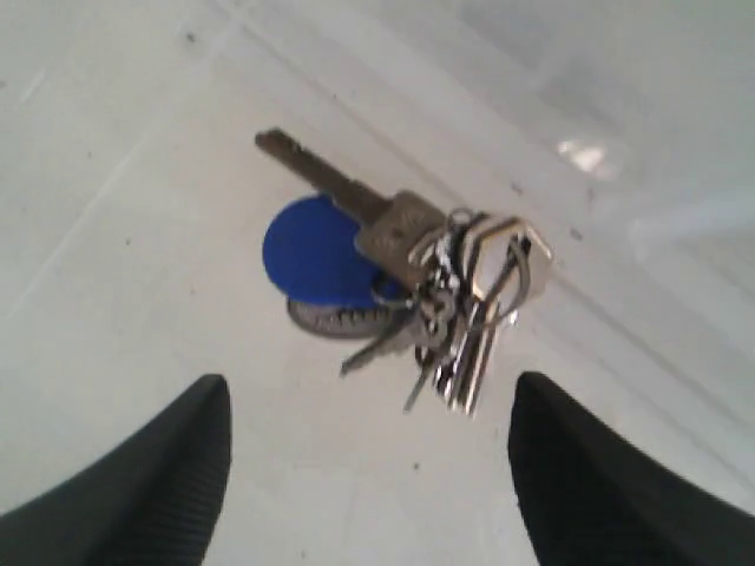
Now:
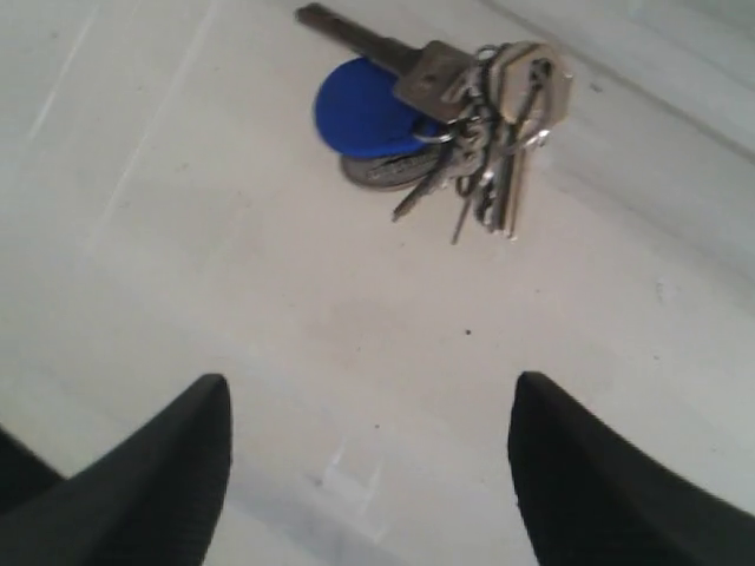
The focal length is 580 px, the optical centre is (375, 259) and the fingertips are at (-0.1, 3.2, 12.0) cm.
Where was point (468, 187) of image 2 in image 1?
[427, 358]
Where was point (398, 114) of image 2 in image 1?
[356, 266]
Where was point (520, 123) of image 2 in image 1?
[491, 300]
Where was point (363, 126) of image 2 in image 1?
[317, 272]
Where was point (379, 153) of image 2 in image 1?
[330, 304]
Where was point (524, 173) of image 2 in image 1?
[490, 353]
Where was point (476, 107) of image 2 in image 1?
[443, 274]
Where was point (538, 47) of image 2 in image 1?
[518, 222]
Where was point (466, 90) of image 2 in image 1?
[435, 254]
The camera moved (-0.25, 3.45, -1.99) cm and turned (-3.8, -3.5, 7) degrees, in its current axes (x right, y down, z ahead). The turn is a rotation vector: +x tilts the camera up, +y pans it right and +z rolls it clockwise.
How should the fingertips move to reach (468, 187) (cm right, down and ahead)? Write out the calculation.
Same point in image 1: (427, 358)
Lens distortion: small
With the camera's turn undone = (427, 358) rotated by (3.8, 3.5, -7) degrees = (472, 310)
Disparity in y = 310 - 187 = 123 px
Pixels from centre = 310 - 259 = 51 px
Depth = (focal length * move down - pixels from centre * move ahead) / disparity = (580 * 3.45 - 51 * (-1.99)) / 123 = (2001 - (-101.49)) / 123 = 2102.49 / 123 = 17.1 cm
Right of the camera = (x - centre x) * depth / focal length = (468 - 375) * 17.1 / 580 = 2.7 cm
Down from the camera = (y - centre y) * depth / focal length = (187 - 259) * 17.1 / 580 = -2.1 cm
From the fingertips = (right, down, depth) - fingertips = (2.7, -2.1, 17.1) - (-0.1, 3.2, 12.0) = (2.8, -5.3, 5.1) cm
Between the fingers? no
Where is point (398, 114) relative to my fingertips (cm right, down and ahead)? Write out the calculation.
Same point in image 1: (356, 266)
Lens distortion: small
With the camera's turn undone = (356, 266) rotated by (3.8, 3.5, -7) degrees = (390, 228)
Disparity in y = 228 - 114 = 114 px
Pixels from centre = 228 - 259 = -31 px
Depth = (focal length * move down - pixels from centre * move ahead) / disparity = (580 * 3.45 - (-31) * (-1.99)) / 114 = (2001 - 61.69) / 114 = 1939.31 / 114 = 17.0 cm
Right of the camera = (x - centre x) * depth / focal length = (398 - 375) * 17.0 / 580 = 0.7 cm
Down from the camera = (y - centre y) * depth / focal length = (114 - 259) * 17.0 / 580 = -4.2 cm
From the fingertips = (right, down, depth) - fingertips = (0.7, -4.2, 17.0) - (-0.1, 3.2, 12.0) = (0.8, -7.4, 5.0) cm
Between the fingers? no
